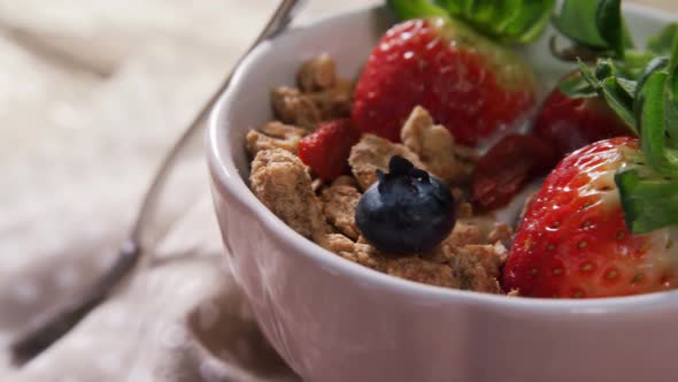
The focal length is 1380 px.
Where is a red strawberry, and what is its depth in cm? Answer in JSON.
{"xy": [442, 81], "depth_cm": 24.4}
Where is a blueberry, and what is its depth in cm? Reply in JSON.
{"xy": [406, 209], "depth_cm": 20.3}
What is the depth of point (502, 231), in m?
0.223
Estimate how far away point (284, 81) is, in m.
0.256
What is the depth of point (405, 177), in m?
0.206
